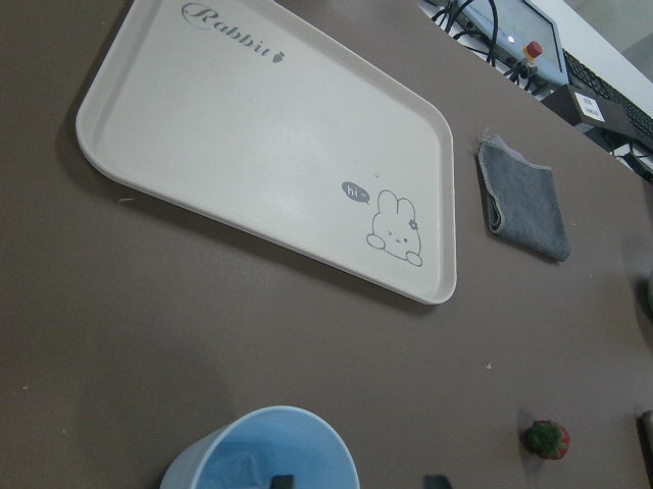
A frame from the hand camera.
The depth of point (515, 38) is 88.1 centimeters.
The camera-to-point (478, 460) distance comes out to 36.3 centimeters.
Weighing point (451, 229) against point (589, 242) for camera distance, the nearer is point (451, 229).
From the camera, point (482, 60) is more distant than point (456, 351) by 22.0 centimeters.
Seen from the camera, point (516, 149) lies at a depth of 57.9 centimeters.
